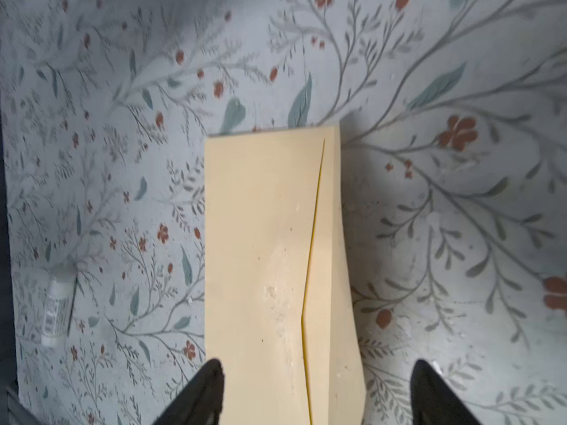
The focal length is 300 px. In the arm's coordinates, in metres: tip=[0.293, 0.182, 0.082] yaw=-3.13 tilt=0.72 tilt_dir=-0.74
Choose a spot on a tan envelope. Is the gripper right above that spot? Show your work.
Tan envelope: pixel (280, 329)
Going straight down, the gripper lands at: (389, 308)
Gap right in the image: about -0.072 m
Gap up in the image: about -0.025 m
Image right, in the arm's axes = (cos(yaw), sin(yaw)) = (cos(-3.13), sin(-3.13)) = (-1.000, -0.012)
Image up, in the arm's axes = (-sin(yaw), cos(yaw)) = (0.012, -1.000)
Move = gap right * image right + gap up * image up = -0.072 * (-1.000, -0.012) + (-0.025) * (0.012, -1.000) = (0.072, 0.026) m
New position = tip + move = (0.293, 0.182) + (0.072, 0.026) = (0.365, 0.208) m
Distance to move = sqrt(0.072^2 + 0.026^2) = 0.077 m
Lined up (within 0.02 m)? 0.077 >= 0.02, so no
